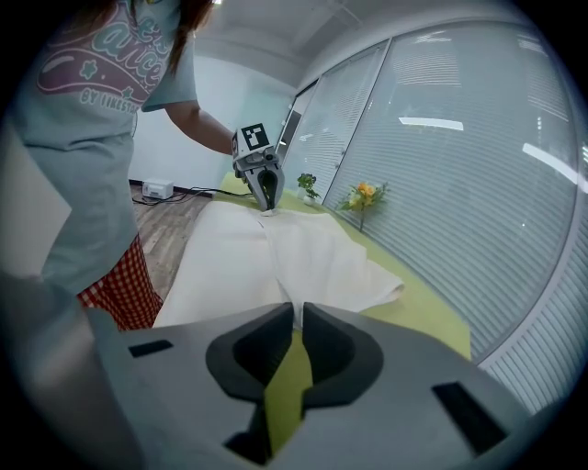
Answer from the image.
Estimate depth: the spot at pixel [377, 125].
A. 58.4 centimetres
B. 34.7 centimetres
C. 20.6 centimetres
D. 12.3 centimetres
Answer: A
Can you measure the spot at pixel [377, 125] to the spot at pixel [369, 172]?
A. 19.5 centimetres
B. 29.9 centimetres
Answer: B
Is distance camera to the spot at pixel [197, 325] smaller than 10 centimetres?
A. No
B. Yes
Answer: B
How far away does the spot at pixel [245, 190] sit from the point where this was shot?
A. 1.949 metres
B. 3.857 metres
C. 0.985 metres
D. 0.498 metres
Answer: D
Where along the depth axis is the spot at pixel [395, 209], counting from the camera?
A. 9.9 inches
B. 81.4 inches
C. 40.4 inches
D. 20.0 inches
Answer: D
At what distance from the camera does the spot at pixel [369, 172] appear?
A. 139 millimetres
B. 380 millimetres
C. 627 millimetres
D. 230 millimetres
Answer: C
